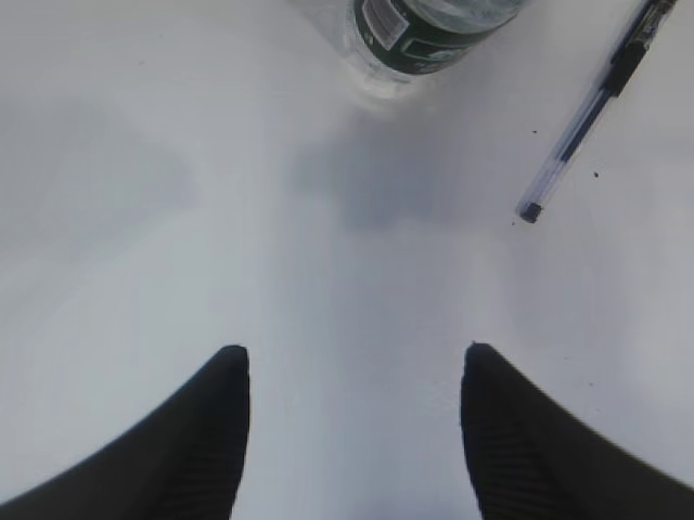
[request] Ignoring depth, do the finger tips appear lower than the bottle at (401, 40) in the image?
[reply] yes
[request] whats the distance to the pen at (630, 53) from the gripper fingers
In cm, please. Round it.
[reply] 26 cm
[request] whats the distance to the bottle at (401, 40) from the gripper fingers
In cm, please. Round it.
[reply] 15 cm
